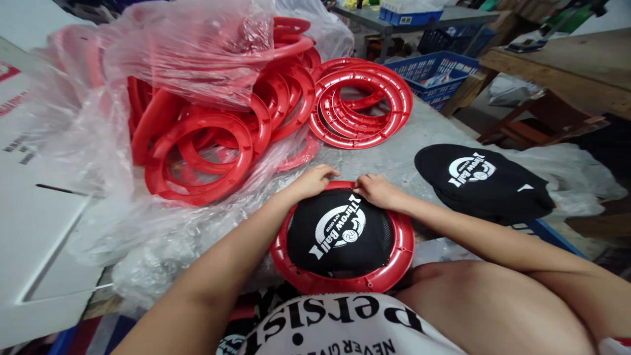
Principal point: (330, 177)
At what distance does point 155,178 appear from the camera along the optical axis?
0.398 metres

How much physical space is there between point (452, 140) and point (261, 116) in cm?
57.4

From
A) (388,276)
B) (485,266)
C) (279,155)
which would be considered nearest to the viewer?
(485,266)

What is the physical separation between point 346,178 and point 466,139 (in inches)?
17.06

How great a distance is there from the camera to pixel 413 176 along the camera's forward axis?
0.424 metres

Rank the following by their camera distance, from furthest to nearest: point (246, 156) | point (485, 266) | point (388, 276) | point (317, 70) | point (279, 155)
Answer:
point (317, 70), point (279, 155), point (246, 156), point (388, 276), point (485, 266)

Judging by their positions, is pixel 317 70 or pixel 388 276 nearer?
pixel 388 276

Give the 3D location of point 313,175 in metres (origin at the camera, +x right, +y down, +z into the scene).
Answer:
(-0.033, -0.004, 0.306)

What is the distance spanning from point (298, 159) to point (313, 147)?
0.072 m

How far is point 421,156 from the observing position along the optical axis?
0.460 metres

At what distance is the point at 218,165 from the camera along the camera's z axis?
422 millimetres

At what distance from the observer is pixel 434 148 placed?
0.480 meters

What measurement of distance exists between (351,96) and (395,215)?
66.2 centimetres

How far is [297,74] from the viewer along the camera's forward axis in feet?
1.350

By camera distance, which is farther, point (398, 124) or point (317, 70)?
point (317, 70)

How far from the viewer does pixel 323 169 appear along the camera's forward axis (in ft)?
1.071

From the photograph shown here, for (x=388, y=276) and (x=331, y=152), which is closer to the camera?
(x=388, y=276)

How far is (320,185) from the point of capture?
317 millimetres

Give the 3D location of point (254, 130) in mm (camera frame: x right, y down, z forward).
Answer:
(-221, -182, 453)

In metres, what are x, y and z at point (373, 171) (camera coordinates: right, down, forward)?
(0.122, -0.021, 0.437)

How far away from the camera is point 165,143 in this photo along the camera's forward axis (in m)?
0.416

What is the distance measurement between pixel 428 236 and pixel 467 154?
33.4cm

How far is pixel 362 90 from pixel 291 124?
48.0 cm
